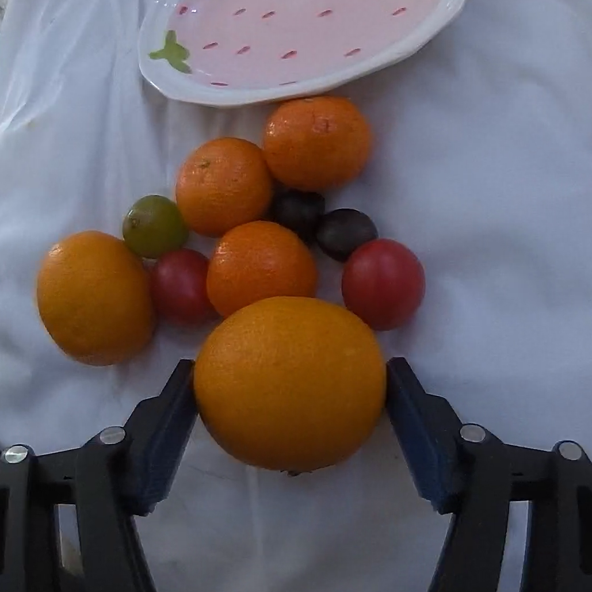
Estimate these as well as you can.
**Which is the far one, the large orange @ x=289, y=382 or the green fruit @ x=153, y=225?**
The green fruit sits farther back.

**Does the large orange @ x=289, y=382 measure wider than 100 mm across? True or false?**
false

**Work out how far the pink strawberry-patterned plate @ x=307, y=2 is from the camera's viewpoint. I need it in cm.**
I'd say 17 cm.

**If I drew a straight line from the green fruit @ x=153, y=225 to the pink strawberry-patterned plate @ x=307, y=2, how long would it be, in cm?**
16 cm

